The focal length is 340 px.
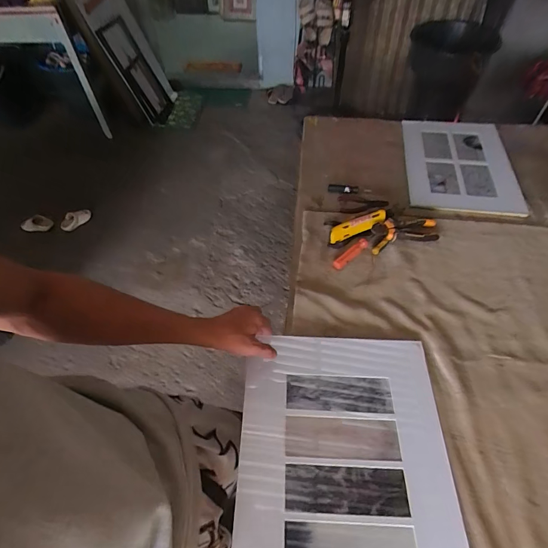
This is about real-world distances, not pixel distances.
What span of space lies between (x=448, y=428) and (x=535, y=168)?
0.722m

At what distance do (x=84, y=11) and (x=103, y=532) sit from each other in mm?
2643

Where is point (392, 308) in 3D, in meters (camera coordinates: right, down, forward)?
(0.220, 0.064, 0.634)

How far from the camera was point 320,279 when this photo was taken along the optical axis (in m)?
0.672

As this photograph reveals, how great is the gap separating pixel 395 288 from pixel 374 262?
0.071 meters

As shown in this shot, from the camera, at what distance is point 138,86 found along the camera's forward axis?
2.450 metres

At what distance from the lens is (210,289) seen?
1633 mm

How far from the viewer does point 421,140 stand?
90.8cm

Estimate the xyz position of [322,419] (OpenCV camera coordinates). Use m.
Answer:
(0.073, 0.221, 0.520)

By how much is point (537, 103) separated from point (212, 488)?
2.184 metres

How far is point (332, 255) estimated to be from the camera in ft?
2.338

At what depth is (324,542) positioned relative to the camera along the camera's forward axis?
1.470 ft

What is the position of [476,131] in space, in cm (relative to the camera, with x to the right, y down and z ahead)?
(55.1, -38.9, 92.5)

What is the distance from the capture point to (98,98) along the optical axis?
2335mm

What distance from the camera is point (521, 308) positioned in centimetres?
62.7

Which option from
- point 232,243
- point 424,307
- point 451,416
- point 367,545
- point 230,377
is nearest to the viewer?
point 367,545

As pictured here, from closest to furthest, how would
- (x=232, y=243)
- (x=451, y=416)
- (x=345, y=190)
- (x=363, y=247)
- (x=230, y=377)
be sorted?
(x=451, y=416)
(x=363, y=247)
(x=345, y=190)
(x=230, y=377)
(x=232, y=243)

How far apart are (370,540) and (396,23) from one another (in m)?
2.412

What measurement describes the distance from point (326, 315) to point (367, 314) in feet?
0.242

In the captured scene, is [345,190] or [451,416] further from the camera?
[345,190]

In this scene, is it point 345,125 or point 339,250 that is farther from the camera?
point 345,125

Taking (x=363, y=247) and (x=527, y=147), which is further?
(x=527, y=147)

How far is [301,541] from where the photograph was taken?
44.8cm
